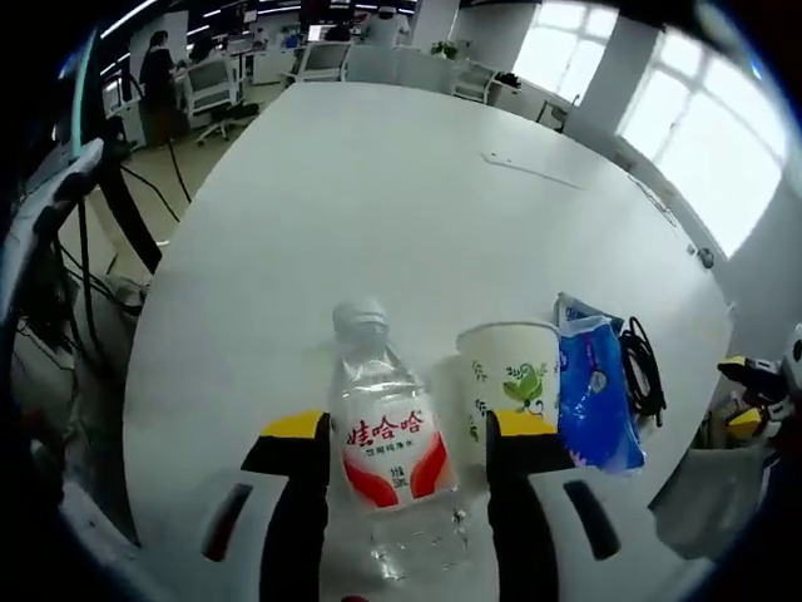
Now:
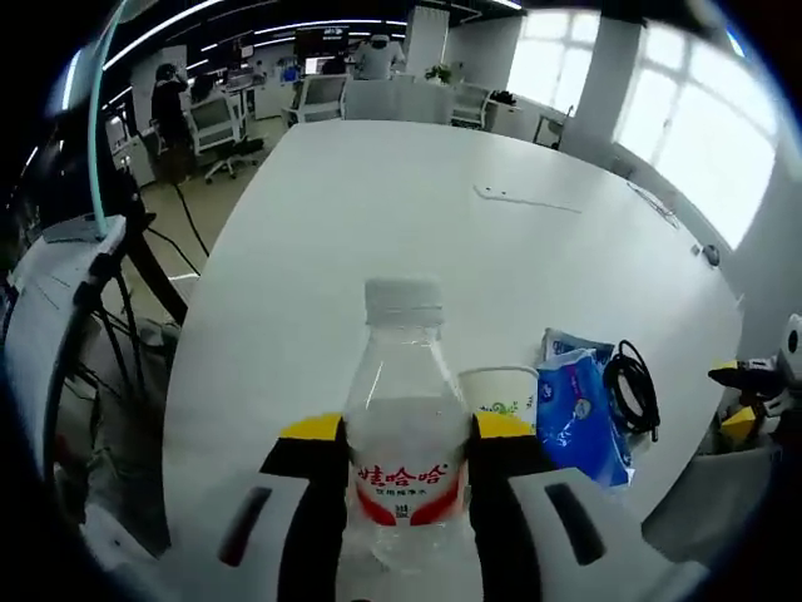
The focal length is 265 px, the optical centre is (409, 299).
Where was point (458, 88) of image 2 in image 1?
[463, 65]
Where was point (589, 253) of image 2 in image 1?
[594, 230]
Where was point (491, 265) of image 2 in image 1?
[499, 225]
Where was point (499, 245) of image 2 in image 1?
[506, 207]
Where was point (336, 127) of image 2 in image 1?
[334, 89]
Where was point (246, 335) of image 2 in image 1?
[224, 281]
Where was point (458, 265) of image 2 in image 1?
[464, 221]
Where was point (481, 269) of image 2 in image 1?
[488, 227]
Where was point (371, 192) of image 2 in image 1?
[372, 145]
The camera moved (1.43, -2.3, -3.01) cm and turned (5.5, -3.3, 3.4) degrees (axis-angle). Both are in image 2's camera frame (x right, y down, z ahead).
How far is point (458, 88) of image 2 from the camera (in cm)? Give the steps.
In image 1: (463, 65)
Lens distortion: too large to triangulate
Depth ≈ 233.8 cm
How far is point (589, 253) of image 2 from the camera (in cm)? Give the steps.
In image 1: (594, 230)
Lens distortion: too large to triangulate
Depth ≈ 39.7 cm
